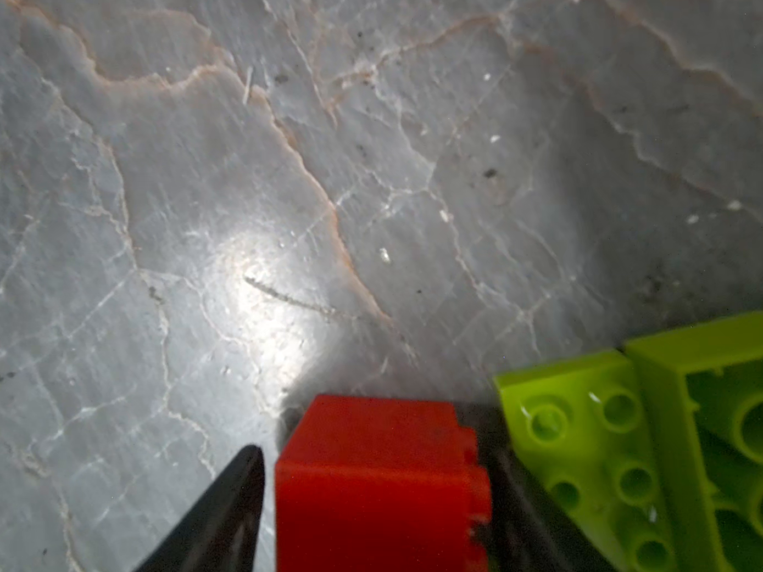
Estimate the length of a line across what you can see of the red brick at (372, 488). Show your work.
Physical size ≈ 4.3 cm
Edge pixels: (274, 488), (491, 488)
Apparent size = 491 - 274 = 217 px
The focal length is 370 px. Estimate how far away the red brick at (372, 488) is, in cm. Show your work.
Distance = focal length × physical size / apparent size = 370 × 4.3 / 217 = 7.3 cm
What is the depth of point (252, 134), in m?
0.102
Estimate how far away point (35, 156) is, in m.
0.109
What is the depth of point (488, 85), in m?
0.095
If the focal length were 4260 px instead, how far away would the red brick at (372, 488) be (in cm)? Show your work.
Distance = focal length × physical size / apparent size = 4260 × 4.3 / 217 = 84.4 cm
